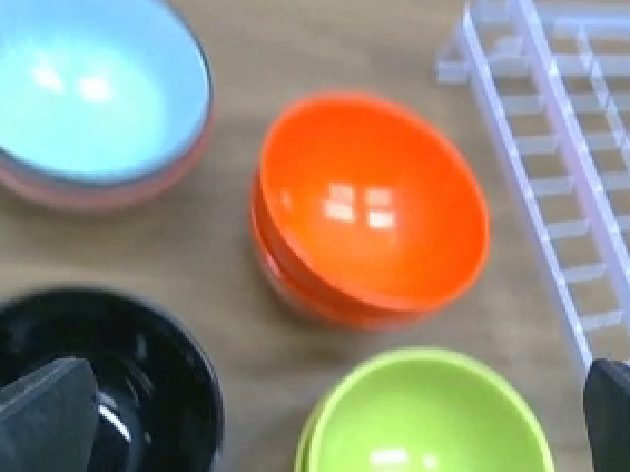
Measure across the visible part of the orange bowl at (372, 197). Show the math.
Physical size ≈ 11.4 cm
Edge pixels: (264, 147), (485, 257)
Size in the image = √((485 - 264)² + (257 - 147)²) = 247 px
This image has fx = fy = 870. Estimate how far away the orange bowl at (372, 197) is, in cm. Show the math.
Distance = focal length × physical size / size in the image = 870 × 11.4 / 247 = 40.2 cm
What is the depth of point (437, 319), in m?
0.471
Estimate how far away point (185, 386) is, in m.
0.364
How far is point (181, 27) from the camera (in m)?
0.405
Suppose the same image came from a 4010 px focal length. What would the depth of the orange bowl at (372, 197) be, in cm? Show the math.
Distance = focal length × physical size / size in the image = 4010 × 11.4 / 247 = 185.1 cm
